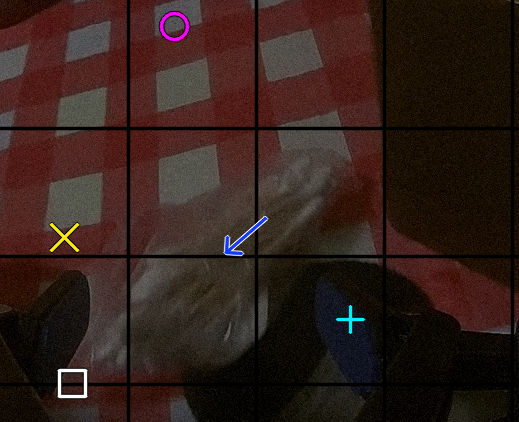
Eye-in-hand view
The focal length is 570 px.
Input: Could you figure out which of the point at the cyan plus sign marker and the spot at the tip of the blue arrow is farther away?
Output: The spot at the tip of the blue arrow.
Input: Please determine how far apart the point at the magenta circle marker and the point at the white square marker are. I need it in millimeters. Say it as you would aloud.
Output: One hundred ninety-one millimetres.
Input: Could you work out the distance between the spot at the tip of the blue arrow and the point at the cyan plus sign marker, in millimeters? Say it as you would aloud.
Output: Seventy-eight millimetres.
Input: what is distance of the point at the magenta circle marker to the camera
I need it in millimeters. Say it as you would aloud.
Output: Two hundred ninety-seven millimetres.
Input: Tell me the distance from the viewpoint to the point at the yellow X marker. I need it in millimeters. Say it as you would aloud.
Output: Two hundred forty millimetres.
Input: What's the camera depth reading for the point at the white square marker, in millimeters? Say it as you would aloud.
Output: Two hundred four millimetres.
